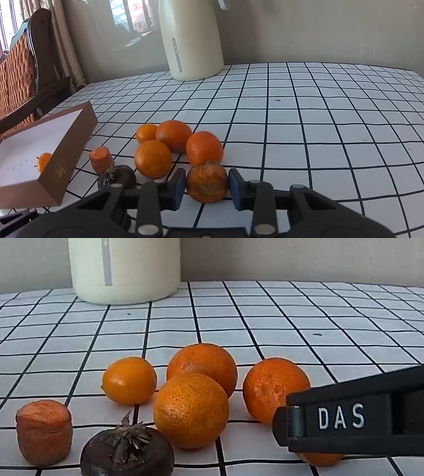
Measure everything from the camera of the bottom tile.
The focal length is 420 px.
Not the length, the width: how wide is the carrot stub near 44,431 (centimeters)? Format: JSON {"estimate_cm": 2.9}
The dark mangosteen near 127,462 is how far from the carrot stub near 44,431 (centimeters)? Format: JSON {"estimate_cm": 5.2}
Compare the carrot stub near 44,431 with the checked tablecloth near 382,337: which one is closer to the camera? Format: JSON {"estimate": "carrot stub"}
